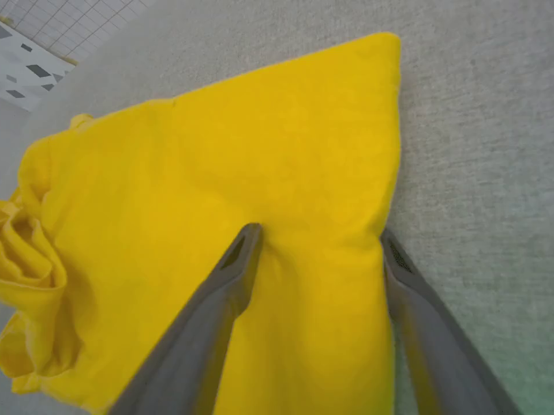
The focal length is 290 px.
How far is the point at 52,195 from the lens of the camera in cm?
19.4

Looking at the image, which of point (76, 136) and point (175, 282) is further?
point (76, 136)

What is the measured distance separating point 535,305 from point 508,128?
5.1cm

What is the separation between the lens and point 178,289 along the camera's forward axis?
13.4cm

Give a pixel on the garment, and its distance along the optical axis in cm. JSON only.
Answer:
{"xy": [213, 156], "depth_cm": 13.6}

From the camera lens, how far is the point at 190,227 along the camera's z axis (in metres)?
0.139

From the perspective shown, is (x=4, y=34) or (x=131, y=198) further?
(x=4, y=34)

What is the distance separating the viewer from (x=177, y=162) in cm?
15.1

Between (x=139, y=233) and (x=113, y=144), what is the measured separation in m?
0.059

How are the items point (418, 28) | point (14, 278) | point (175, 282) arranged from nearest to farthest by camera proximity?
point (418, 28)
point (175, 282)
point (14, 278)

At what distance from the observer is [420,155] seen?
93 millimetres

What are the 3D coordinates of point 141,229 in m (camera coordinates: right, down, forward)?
(-0.070, 0.011, 0.157)

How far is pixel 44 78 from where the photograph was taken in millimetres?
1225

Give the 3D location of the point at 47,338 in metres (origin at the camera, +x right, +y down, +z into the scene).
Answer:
(-0.121, 0.070, 0.159)

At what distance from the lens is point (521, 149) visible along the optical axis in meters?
0.076

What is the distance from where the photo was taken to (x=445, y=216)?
8.4cm

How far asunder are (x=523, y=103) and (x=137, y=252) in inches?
6.85

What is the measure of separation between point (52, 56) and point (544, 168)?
4.877 ft
